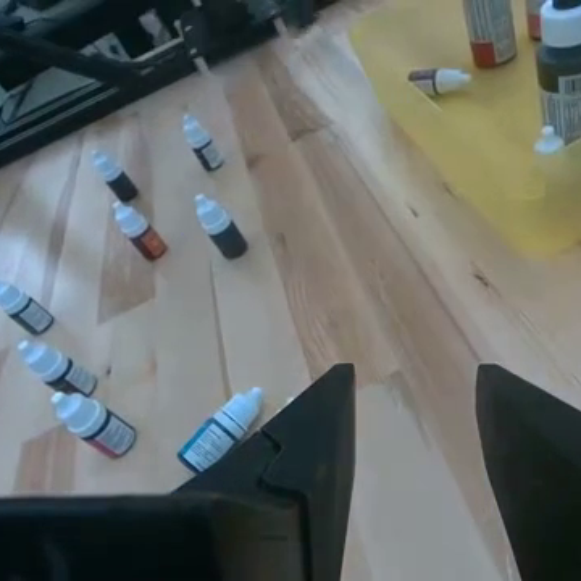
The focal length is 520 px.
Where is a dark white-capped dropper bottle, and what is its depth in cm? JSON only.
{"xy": [215, 220], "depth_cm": 33.9}
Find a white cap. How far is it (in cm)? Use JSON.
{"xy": [567, 34], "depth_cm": 23.7}
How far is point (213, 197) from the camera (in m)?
0.427
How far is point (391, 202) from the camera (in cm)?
34.5
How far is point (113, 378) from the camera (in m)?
0.318
